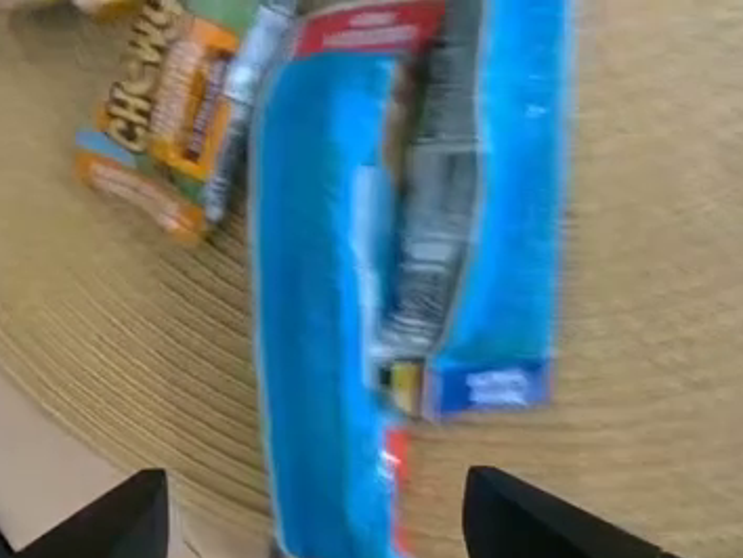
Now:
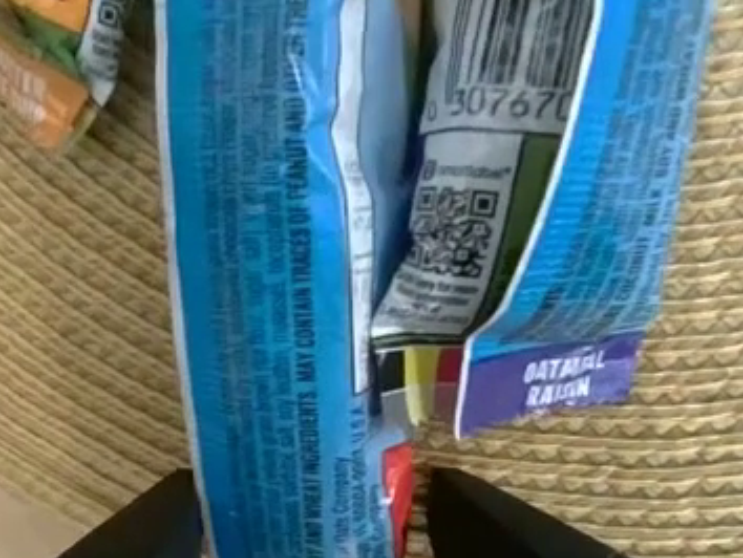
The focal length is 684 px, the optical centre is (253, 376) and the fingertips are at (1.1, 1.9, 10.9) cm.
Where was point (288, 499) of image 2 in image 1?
[325, 462]
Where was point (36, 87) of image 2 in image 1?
[172, 209]
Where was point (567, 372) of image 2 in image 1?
[496, 378]
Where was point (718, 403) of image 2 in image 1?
[604, 404]
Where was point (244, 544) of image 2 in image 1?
[296, 497]
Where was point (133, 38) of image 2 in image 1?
[237, 185]
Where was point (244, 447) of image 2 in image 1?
[298, 427]
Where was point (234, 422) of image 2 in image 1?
[292, 411]
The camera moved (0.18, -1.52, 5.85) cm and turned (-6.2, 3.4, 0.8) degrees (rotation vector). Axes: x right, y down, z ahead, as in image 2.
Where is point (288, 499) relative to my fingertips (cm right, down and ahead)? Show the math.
Same point in image 1: (325, 462)
Lens distortion: small
Without the rotation = (325, 462) rotated by (6.2, -3.4, -0.8) degrees = (284, 387)
Shift in y = 387 − 499 = -112 px
Pixels from centre = 387 − 376 = 11 px
Depth = (focal length × move down − pixels from centre × move ahead) / shift = (684 × (-1.52) − 11 × 5.85) / (-112) = (-1039.68 − 64.35) / (-112) = -1104.03 / (-112) = 9.9 cm
Right of the camera = (x − centre x) × depth / focal length = (288 − 253) × 9.9 / 684 = 0.5 cm
Down from the camera = (y − centre y) × depth / focal length = (499 − 376) × 9.9 / 684 = 1.8 cm
Offset = (right, down, depth) − fingertips = (0.5, 1.8, 9.9) − (1.1, 1.9, 10.9) = (-0.6, -0.1, -1.0) cm
Is that point where the fingertips would close? yes
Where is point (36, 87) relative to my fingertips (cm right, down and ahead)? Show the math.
Same point in image 1: (172, 209)
Lens distortion: small
Without the rotation = (172, 209) rotated by (6.2, -3.4, -0.8) degrees = (124, 128)
Shift in x = 124 − 36 = 88 px
Pixels from centre = 124 − 253 = -129 px
Depth = (focal length × move right − pixels from centre × move ahead) / shift = (684 × 0.18 − (-129) × 5.85) / 88 = (123.12 − (-754.65)) / 88 = 877.77 / 88 = 10.0 cm
Right of the camera = (x − centre x) × depth / focal length = (36 − 253) × 10.0 / 684 = -3.2 cm
Down from the camera = (y − centre y) × depth / focal length = (87 − 376) × 10.0 / 684 = -4.2 cm
Offset = (right, down, depth) − fingertips = (-3.2, -4.2, 10.0) − (1.1, 1.9, 10.9) = (-4.3, -6.1, -0.9) cm
Is that point where the fingertips would close? no
